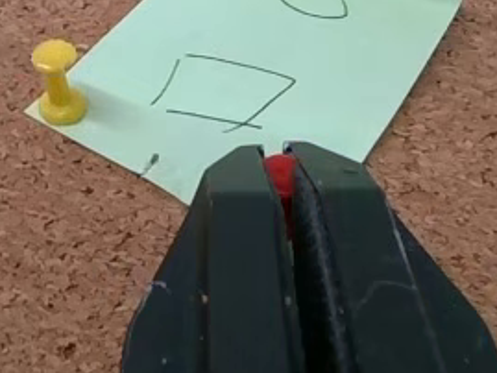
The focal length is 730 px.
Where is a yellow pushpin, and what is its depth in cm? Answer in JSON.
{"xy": [58, 80], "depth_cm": 10.9}
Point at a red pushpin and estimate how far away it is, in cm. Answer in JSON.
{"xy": [274, 168], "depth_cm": 9.3}
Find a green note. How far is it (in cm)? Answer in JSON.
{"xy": [287, 37], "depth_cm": 12.8}
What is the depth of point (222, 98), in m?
0.12
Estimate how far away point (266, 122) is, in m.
0.12
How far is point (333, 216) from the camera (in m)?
0.08
